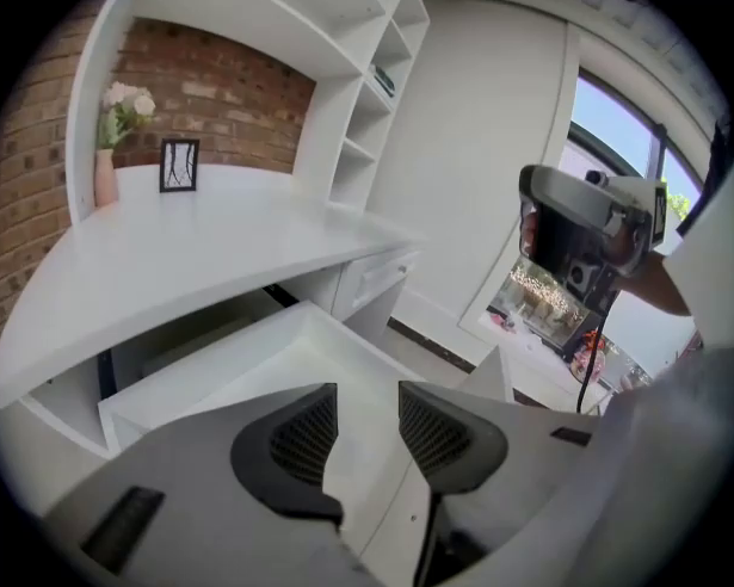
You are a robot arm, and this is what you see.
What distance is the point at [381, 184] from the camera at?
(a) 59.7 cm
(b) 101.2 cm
b

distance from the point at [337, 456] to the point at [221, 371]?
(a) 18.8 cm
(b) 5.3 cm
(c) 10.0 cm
a

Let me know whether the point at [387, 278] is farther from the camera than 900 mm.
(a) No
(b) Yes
a

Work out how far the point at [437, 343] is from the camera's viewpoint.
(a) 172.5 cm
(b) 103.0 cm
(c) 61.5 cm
b

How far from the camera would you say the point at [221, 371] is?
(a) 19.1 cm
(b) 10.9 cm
a

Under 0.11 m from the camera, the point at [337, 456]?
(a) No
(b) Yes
a

